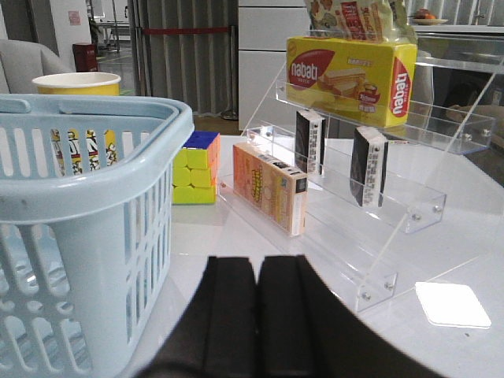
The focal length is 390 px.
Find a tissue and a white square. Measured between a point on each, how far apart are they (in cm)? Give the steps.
Tissue: at (368, 165), depth ≈ 40.1 cm
White square: at (452, 303), depth ≈ 39.2 cm
Gap in the image plane ≈ 16.0 cm
Depth gap = 40.1 - 39.2 = 0.9 cm
Distance = sqrt(gap in the image plane^2 + depth gap^2) = sqrt(16.0^2 + 0.9^2) = 16.0 cm
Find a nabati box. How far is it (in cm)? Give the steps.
Position in the image: (350, 68)
Opposite edges: (347, 117), (352, 42)
Span in pixels = sqrt((352 - 347)^2 + (117 - 42)^2) = 75 px
True span ≈ 8.9 cm
Depth = focal length * true span / span in pixels = 390 * 8.9 / 75 = 46.3 cm
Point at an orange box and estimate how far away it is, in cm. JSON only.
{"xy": [268, 187], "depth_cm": 51.6}
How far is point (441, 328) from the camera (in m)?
0.360
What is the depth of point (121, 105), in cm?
39.3
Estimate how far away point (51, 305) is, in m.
0.251
